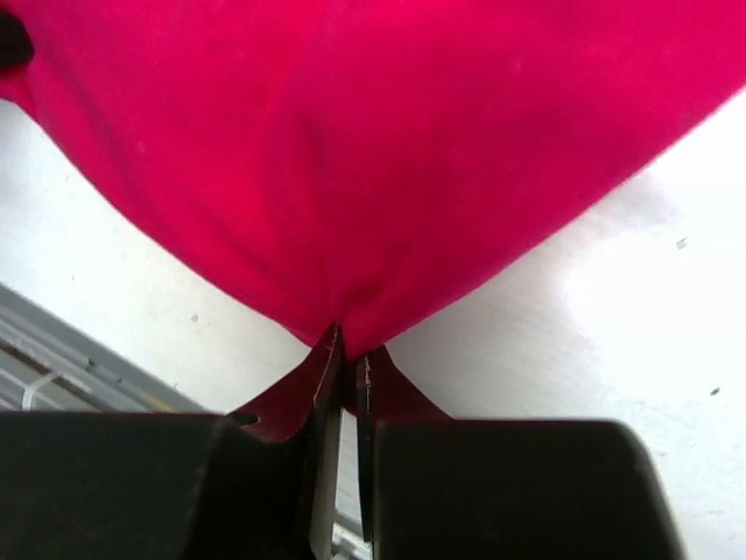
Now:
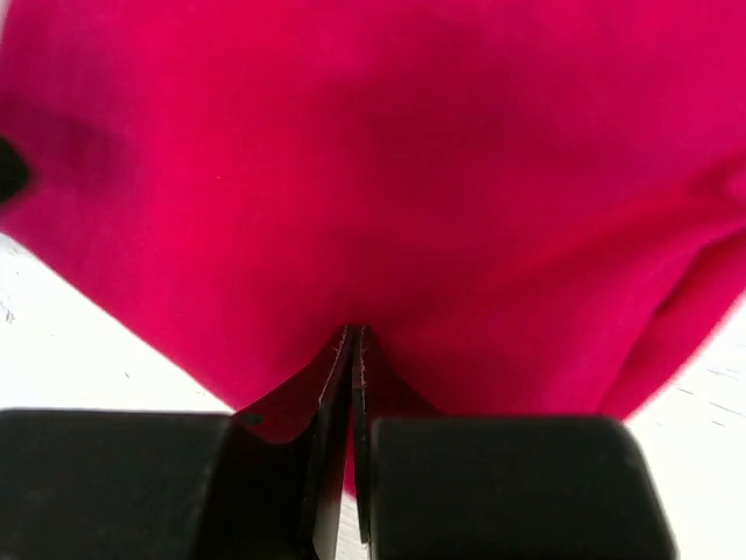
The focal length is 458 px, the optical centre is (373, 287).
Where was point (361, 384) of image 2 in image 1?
on the gripper
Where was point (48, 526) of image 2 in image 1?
on the gripper
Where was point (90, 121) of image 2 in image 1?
out of view
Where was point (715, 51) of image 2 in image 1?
out of view
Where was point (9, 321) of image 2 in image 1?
out of view
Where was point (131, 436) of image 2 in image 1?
on the gripper
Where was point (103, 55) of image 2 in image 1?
out of view
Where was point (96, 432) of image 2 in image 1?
on the gripper
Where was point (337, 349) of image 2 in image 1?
on the gripper
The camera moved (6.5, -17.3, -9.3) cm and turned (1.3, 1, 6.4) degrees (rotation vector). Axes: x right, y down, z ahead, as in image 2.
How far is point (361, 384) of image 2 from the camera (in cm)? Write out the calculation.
Match in image 1: it moves with the camera, so can't triangulate
Estimated depth ≈ 9.5 cm
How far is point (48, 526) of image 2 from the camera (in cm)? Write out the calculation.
Match in image 1: it moves with the camera, so can't triangulate
Estimated depth ≈ 2.9 cm
